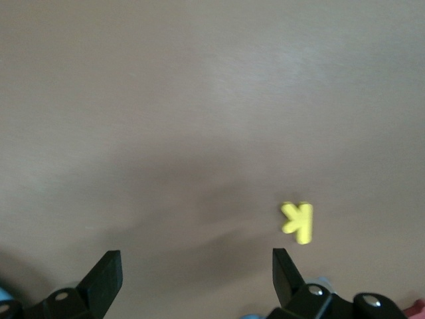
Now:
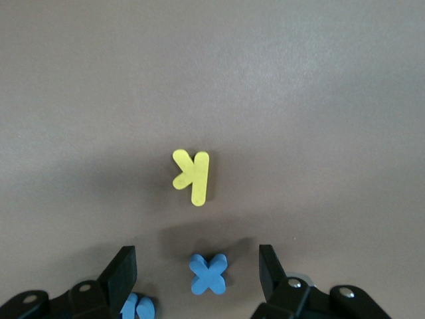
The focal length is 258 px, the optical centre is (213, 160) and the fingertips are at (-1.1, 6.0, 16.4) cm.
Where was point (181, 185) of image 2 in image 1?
[288, 230]
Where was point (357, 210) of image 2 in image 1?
out of view
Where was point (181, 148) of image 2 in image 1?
[288, 200]
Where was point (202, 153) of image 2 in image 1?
[307, 203]
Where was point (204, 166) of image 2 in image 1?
[308, 214]
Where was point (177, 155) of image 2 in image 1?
[285, 208]
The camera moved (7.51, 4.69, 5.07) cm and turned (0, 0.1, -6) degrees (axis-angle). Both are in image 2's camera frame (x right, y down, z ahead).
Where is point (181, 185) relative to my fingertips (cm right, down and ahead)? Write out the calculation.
Match in image 1: (288, 230)
Lens distortion: small
With the camera's turn undone = (288, 230) rotated by (0, -0.1, 6) degrees = (280, 237)
Parallax in x = 280 - 181 = 99 px
Pixels from centre = 280 - 213 = 67 px
Depth = (focal length · move right - pixels from centre · move ahead) / parallax = (258 · 7.51 - 67 · 5.07) / 99 = (1937.58 - 339.69) / 99 = 1597.89 / 99 = 16.1 cm
Right of the camera = (x - centre x) · depth / focal length = (181 - 213) · 16.1 / 258 = -2.0 cm
Down from the camera = (y - centre y) · depth / focal length = (185 - 160) · 16.1 / 258 = 1.6 cm
Offset = (right, down, depth) - fingertips = (-2.0, 1.6, 16.1) - (-1.1, 6.0, 16.4) = (-0.9, -4.4, -0.3) cm
Between the fingers? no
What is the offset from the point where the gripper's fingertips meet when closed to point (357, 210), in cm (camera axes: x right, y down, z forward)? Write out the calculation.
Match in image 1: out of view, so can't triangulate
Estimated depth ≈ 16.4 cm
Right of the camera = (x - centre x) · depth / focal length = (357 - 213) · 16.4 / 258 = 9.2 cm
Down from the camera = (y - centre y) · depth / focal length = (210 - 160) · 16.4 / 258 = 3.2 cm
Offset = (right, down, depth) - fingertips = (9.2, 3.2, 16.4) - (-1.1, 6.0, 16.4) = (10.3, -2.8, 0.0) cm
Between the fingers? no
